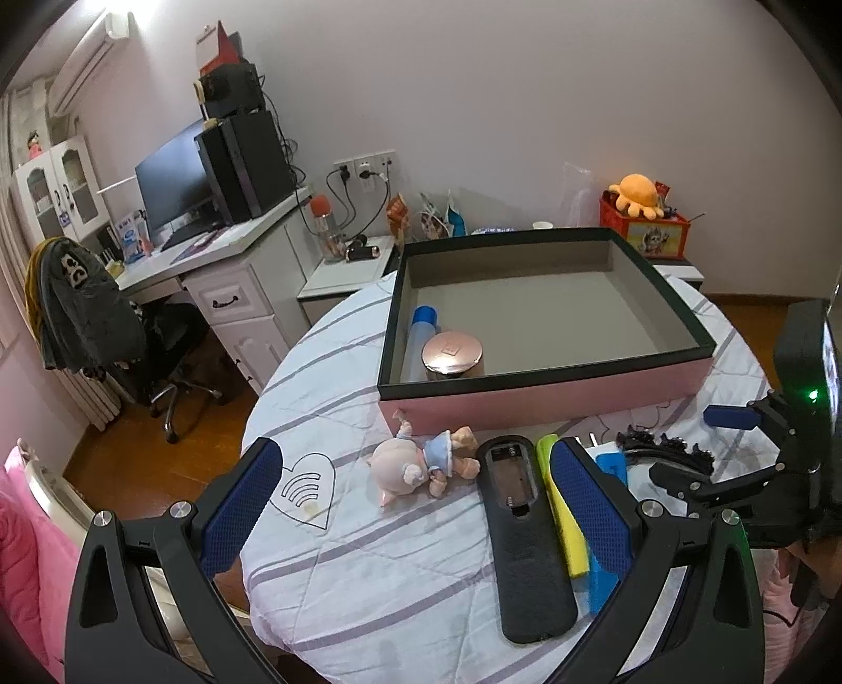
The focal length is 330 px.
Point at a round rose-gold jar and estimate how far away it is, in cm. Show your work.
Location: (452, 354)
Edge pixels: (422, 356), (482, 353)
Size in pixels = √((482 − 422)² + (356 − 353)²) = 60 px
True size ≈ 4.4 cm
Distance = focal length × true size ÷ size in pixels = 330 × 4.4 ÷ 60 = 24.2 cm
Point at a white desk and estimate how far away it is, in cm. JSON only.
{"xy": [227, 274], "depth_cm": 82.9}
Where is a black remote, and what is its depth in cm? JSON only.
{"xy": [521, 537], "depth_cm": 16.7}
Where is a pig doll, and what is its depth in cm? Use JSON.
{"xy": [416, 469], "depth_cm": 19.6}
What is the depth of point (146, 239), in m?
1.24
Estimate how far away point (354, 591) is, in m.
0.16
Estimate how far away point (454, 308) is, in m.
0.36
